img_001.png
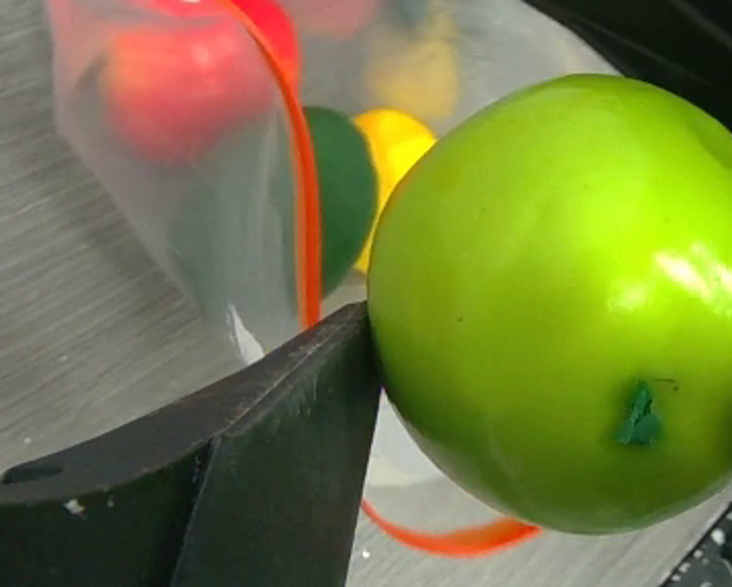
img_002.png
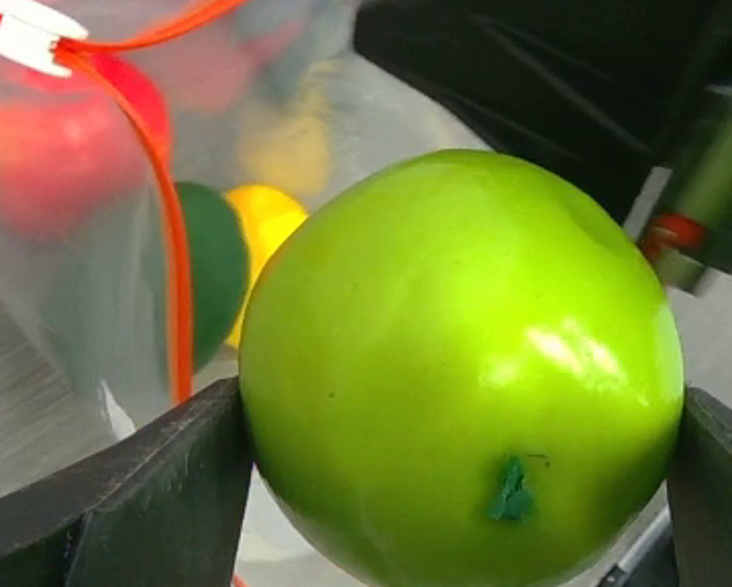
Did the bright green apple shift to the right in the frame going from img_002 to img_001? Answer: Yes.
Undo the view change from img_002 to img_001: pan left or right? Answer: Right.
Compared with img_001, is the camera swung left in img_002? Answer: No.
